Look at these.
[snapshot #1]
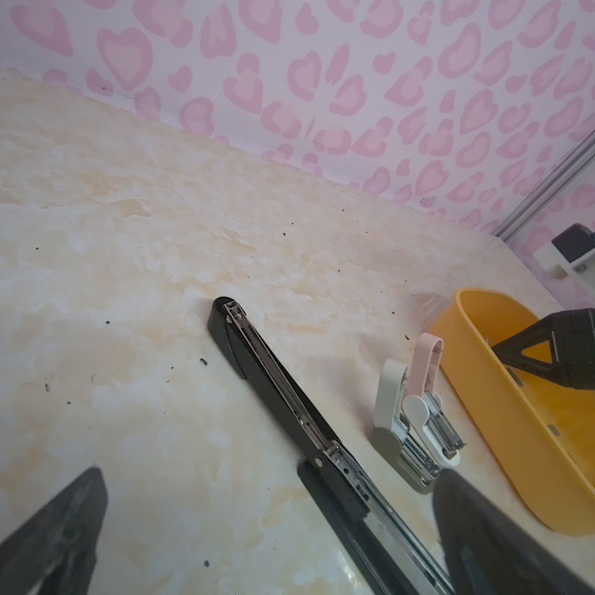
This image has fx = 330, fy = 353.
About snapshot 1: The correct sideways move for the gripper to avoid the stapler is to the left.
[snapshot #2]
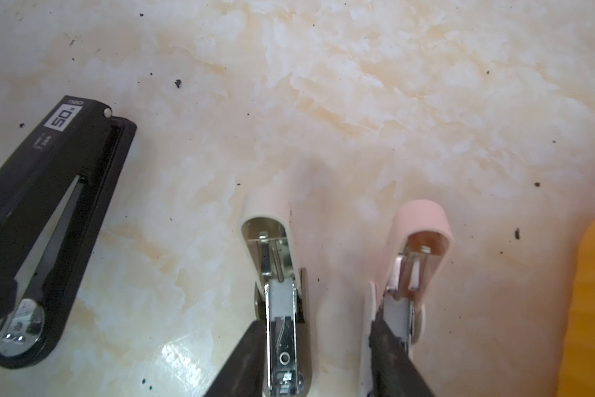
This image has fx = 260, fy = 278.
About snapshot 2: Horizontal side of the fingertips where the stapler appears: left
